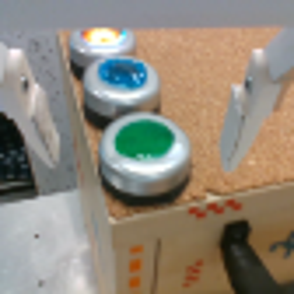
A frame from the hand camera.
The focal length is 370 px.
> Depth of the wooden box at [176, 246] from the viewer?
Somewhere near 0.33m.
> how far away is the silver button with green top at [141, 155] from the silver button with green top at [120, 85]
Roughly 0.08m in a straight line.
